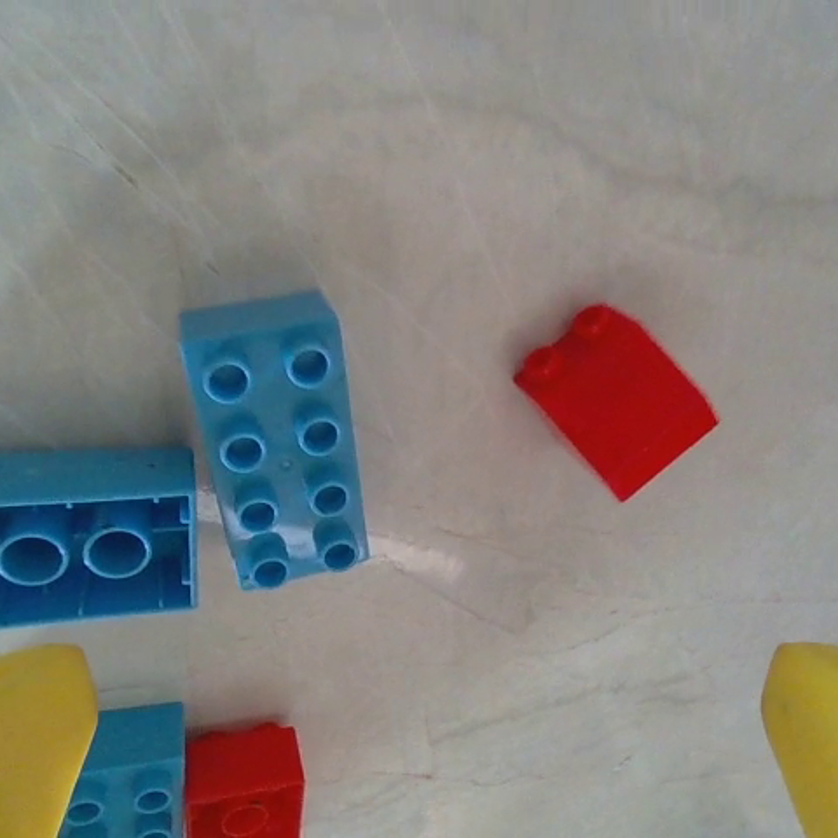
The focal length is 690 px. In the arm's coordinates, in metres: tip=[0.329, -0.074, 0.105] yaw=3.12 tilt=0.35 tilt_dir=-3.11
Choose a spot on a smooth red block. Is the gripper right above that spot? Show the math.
Smooth red block: at (604, 383)
Where the gripper would land: (323, 465)
Error right in the image ≈ 0.070 m
Error up in the image ≈ 0.009 m
Image right, in the arm's axes = (cos(yaw), sin(yaw)) = (cos(3.12), sin(3.12)) = (-1.000, 0.022)
Image up, in the arm's axes = (-sin(yaw), cos(yaw)) = (-0.022, -1.000)
Move = error right · image right + error up · image up = 0.070 · (-1.000, 0.022) + 0.009 · (-0.022, -1.000) = (-0.070, -0.007) m
Target = tip + move = (0.329, -0.074) + (-0.070, -0.007) = (0.259, -0.081) m
Length of the move = √((-0.070)² + (-0.007)²) = 0.070 m
Lined up (within 0.02 m)? 0.070 ≥ 0.02, so no
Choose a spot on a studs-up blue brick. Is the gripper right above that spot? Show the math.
Studs-up blue brick: at (264, 362)
Where the gripper would land: (323, 465)
Error right in the image ≈ -0.010 m
Error up in the image ≈ 0.025 m
Image right, in the arm's axes = (cos(yaw), sin(yaw)) = (cos(3.12), sin(3.12)) = (-1.000, 0.022)
Image up, in the arm's axes = (-sin(yaw), cos(yaw)) = (-0.022, -1.000)
Move = error right · image right + error up · image up = -0.010 · (-1.000, 0.022) + 0.025 · (-0.022, -1.000) = (0.009, -0.025) m
Target = tip + move = (0.329, -0.074) + (0.009, -0.025) = (0.338, -0.099) m
Length of the move = √(0.009² + (-0.025)²) = 0.027 m
Lined up (within 0.02 m)? 0.027 ≥ 0.02, so no
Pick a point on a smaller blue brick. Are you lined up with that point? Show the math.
Smaller blue brick: at (128, 793)
Where the gripper would land: (323, 465)
Error right in the image ≈ -0.056 m
Error up in the image ≈ -0.088 m
Image right, in the arm's axes = (cos(yaw), sin(yaw)) = (cos(3.12), sin(3.12)) = (-1.000, 0.022)
Image up, in the arm's axes = (-sin(yaw), cos(yaw)) = (-0.022, -1.000)
Move = error right · image right + error up · image up = -0.056 · (-1.000, 0.022) + (-0.088) · (-0.022, -1.000) = (0.058, 0.087) m
Target = tip + move = (0.329, -0.074) + (0.058, 0.087) = (0.387, 0.013) m
Length of the move = √(0.058² + 0.087²) = 0.105 m
Lined up (within 0.02 m)? 0.105 ≥ 0.02, so no
